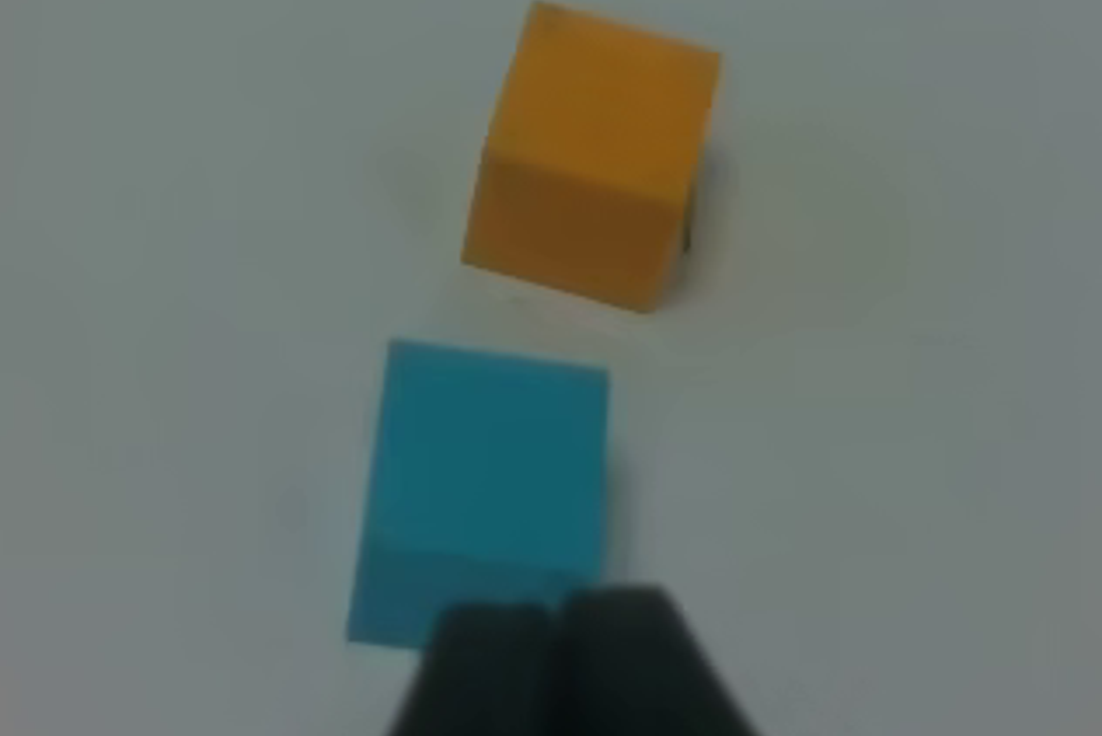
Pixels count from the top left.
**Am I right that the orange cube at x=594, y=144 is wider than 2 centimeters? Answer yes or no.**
Yes.

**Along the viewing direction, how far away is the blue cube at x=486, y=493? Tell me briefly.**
Looks like 35.5 centimeters.

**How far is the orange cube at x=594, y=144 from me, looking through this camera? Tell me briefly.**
The depth is 40.2 centimeters.

